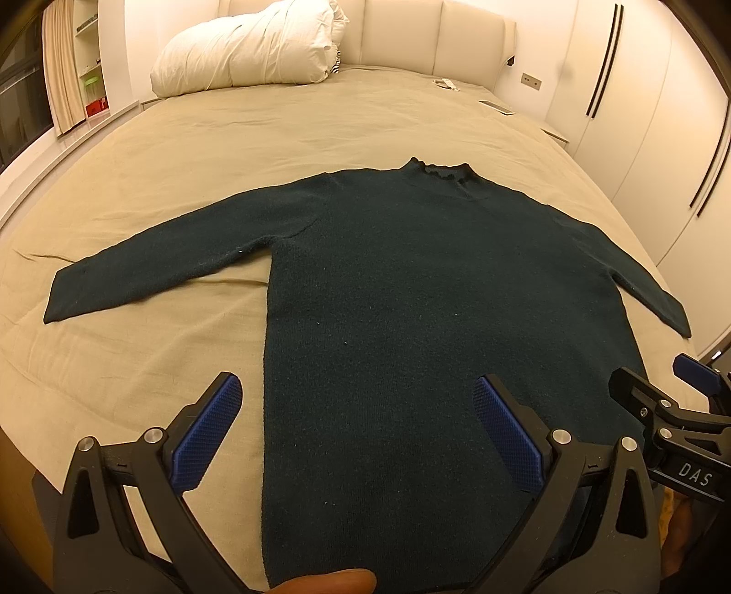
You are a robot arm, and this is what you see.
Distance (the surface at (123,355), the surface at (141,275)):
107 mm
the surface at (123,355) vs the surface at (392,125) closest:
The surface at (123,355)
distance from camera to the surface at (386,110):
721 mm
range to the surface at (141,275):
268 mm
straight-line distance the surface at (521,474) to the surface at (386,110):
909 mm
the surface at (521,474) depth value:
69 mm
depth of the surface at (240,118):
626 mm
depth to the surface at (360,230):
325 mm
